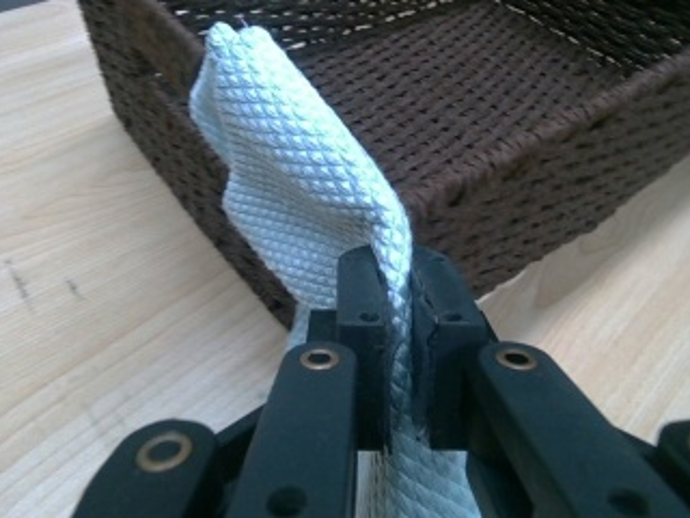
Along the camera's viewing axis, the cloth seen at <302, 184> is 4.2 inches out.
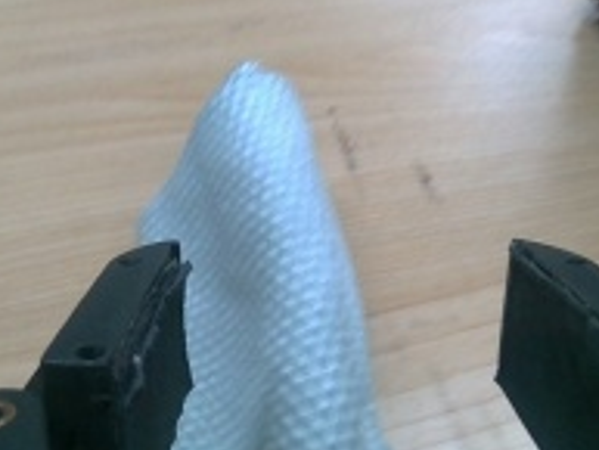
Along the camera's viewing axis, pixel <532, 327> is 3.6 inches out.
